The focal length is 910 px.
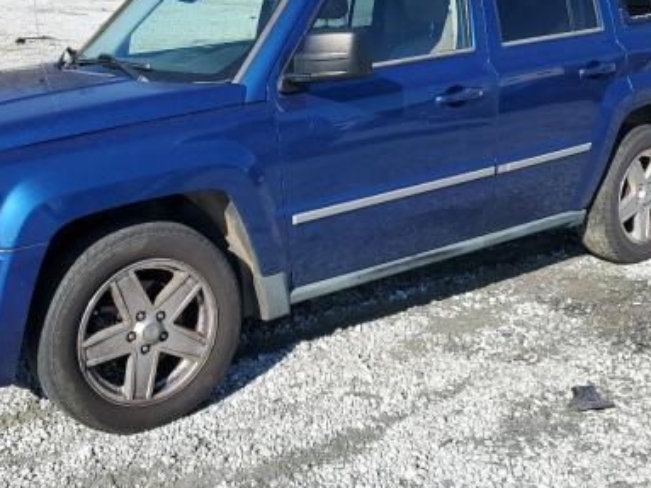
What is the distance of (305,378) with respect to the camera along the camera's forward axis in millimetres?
4120

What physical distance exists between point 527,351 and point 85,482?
214cm

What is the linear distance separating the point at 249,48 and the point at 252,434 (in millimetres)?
1582

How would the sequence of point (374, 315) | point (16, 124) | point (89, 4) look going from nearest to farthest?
point (16, 124), point (374, 315), point (89, 4)

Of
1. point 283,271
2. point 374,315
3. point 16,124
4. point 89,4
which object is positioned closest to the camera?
point 16,124

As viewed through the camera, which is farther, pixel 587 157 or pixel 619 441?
pixel 587 157

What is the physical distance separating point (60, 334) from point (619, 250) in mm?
3372

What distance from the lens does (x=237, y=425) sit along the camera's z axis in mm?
3730

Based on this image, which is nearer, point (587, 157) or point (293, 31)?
point (293, 31)

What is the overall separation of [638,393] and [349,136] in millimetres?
1650

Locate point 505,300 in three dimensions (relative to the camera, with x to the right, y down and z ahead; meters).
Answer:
(0.97, 0.30, 5.00)

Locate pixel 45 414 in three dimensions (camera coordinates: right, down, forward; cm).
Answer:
(-117, 71, 381)

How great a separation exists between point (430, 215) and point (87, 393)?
1.78 meters

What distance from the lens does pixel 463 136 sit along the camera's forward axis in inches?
170

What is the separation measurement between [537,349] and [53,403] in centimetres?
223

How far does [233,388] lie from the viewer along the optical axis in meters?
4.03

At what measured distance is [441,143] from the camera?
424cm

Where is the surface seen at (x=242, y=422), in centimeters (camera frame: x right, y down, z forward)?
(-34, 72, 375)

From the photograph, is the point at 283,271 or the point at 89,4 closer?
the point at 283,271

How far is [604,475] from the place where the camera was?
3398 millimetres

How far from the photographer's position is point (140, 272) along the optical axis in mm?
3550

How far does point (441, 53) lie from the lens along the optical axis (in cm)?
426

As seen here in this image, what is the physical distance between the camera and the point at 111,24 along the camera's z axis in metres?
4.70
